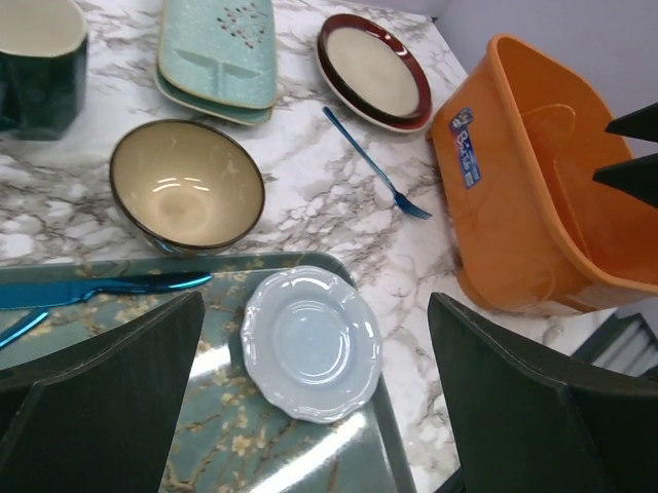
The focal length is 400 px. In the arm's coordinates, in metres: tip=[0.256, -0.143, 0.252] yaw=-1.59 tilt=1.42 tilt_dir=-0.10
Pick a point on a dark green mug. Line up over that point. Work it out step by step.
Dark green mug: at (42, 33)
Where the gripper would land: (191, 402)
Offset right in the picture: about -0.163 m
Offset up in the picture: about 0.221 m
Picture right, in the arm's axes = (cos(yaw), sin(yaw)) = (cos(-1.59), sin(-1.59)) = (-0.019, -1.000)
Picture up, in the arm's axes = (-sin(yaw), cos(yaw)) = (1.000, -0.019)
Move = offset right * picture right + offset up * picture up = -0.163 * (-0.019, -1.000) + 0.221 * (1.000, -0.019) = (0.224, 0.159) m
Goal = tip + move = (0.256, -0.143) + (0.224, 0.159) = (0.480, 0.016) m
Length of the move = sqrt(0.224^2 + 0.159^2) = 0.275 m
Lined up to begin with (within 0.02 m)? 0.275 >= 0.02, so no
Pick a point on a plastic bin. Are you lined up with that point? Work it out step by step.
Plastic bin: at (556, 243)
Where the gripper would land: (191, 402)
Offset right in the picture: about 0.314 m
Offset up in the picture: about 0.156 m
Picture right, in the arm's axes = (cos(yaw), sin(yaw)) = (cos(-1.59), sin(-1.59)) = (-0.019, -1.000)
Picture up, in the arm's axes = (-sin(yaw), cos(yaw)) = (1.000, -0.019)
Move = offset right * picture right + offset up * picture up = 0.314 * (-0.019, -1.000) + 0.156 * (1.000, -0.019) = (0.150, -0.317) m
Goal = tip + move = (0.256, -0.143) + (0.150, -0.317) = (0.406, -0.460) m
Length of the move = sqrt(0.150^2 + (-0.317)^2) = 0.351 m
Lined up (within 0.02 m)? 0.351 >= 0.02, so no
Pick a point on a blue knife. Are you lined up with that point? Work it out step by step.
Blue knife: at (28, 295)
Where the gripper would land: (191, 402)
Offset right in the picture: about -0.134 m
Offset up in the picture: about 0.064 m
Picture right, in the arm's axes = (cos(yaw), sin(yaw)) = (cos(-1.59), sin(-1.59)) = (-0.019, -1.000)
Picture up, in the arm's axes = (-sin(yaw), cos(yaw)) = (1.000, -0.019)
Move = offset right * picture right + offset up * picture up = -0.134 * (-0.019, -1.000) + 0.064 * (1.000, -0.019) = (0.067, 0.133) m
Goal = tip + move = (0.256, -0.143) + (0.067, 0.133) = (0.323, -0.010) m
Length of the move = sqrt(0.067^2 + 0.133^2) = 0.149 m
Lined up (within 0.02 m)? 0.149 >= 0.02, so no
